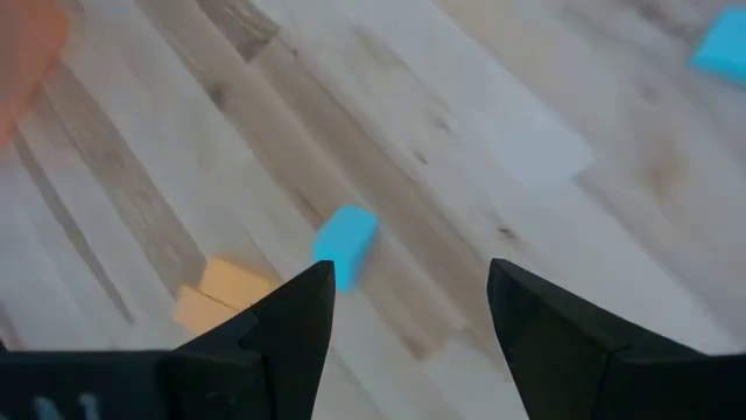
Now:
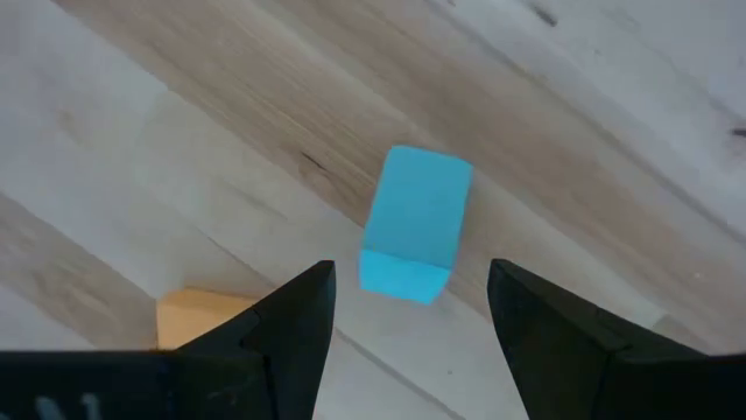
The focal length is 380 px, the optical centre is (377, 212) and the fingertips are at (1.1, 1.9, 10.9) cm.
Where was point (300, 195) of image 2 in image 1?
[298, 219]
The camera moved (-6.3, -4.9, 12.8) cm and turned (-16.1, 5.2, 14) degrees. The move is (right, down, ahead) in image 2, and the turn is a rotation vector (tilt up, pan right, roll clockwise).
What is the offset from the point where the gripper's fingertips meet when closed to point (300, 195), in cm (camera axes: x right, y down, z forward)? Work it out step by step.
In image 1: (298, 219)
Lens distortion: small
With the camera's turn undone = (298, 219) rotated by (16.1, -5.2, -14) degrees = (249, 135)
Shift in y = 135 - 195 = -60 px
Pixels from centre = 135 - 212 = -77 px
Depth = (focal length * move down - pixels from centre * move ahead) / shift = (380 * (-4.9) - (-77) * 12.8) / (-60) = (-1862 - (-985.6)) / (-60) = -876.4 / (-60) = 14.6 cm
Right of the camera = (x - centre x) * depth / focal length = (300 - 377) * 14.6 / 380 = -3.0 cm
Down from the camera = (y - centre y) * depth / focal length = (195 - 212) * 14.6 / 380 = -0.7 cm
From the fingertips = (right, down, depth) - fingertips = (-3.0, -0.7, 14.6) - (1.1, 1.9, 10.9) = (-4.1, -2.6, 3.7) cm
Between the fingers? no
